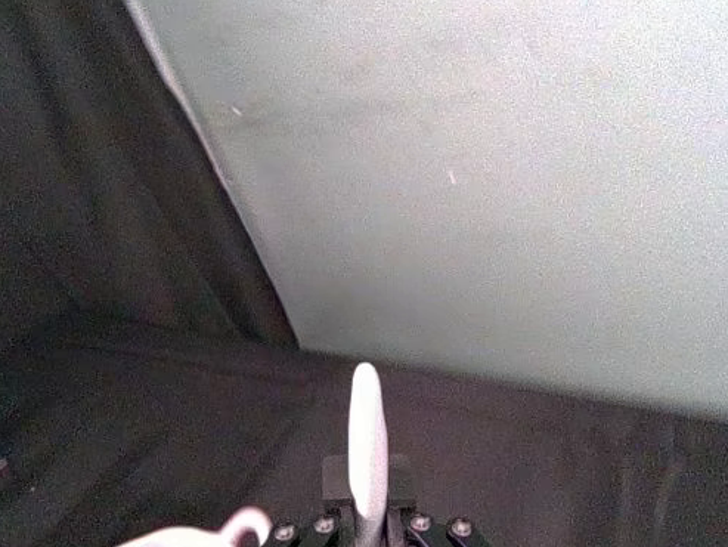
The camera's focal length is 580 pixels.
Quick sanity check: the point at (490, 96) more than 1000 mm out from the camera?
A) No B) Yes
A)

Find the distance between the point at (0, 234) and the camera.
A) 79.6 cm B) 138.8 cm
A)

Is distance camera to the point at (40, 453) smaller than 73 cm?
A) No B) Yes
B)

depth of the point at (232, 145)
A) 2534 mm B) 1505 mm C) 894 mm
C)

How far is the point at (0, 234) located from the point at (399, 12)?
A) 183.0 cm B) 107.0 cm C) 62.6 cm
C)

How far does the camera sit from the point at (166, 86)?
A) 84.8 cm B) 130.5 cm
A)

